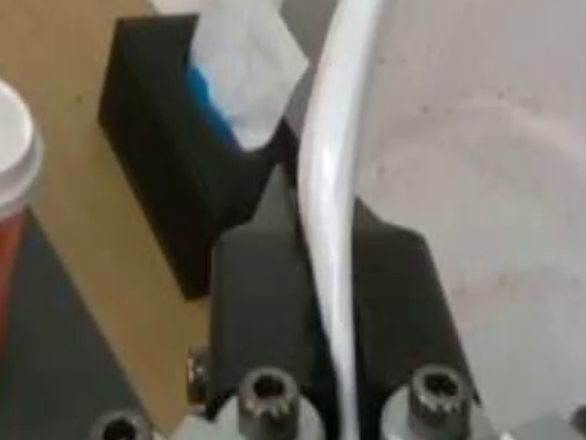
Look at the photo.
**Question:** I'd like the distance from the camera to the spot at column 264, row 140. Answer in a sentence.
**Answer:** The depth is 26.6 inches.

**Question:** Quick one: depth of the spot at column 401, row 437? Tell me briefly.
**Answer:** Looks like 3.6 inches.

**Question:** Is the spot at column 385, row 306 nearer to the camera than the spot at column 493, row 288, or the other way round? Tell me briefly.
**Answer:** Closer: the spot at column 385, row 306

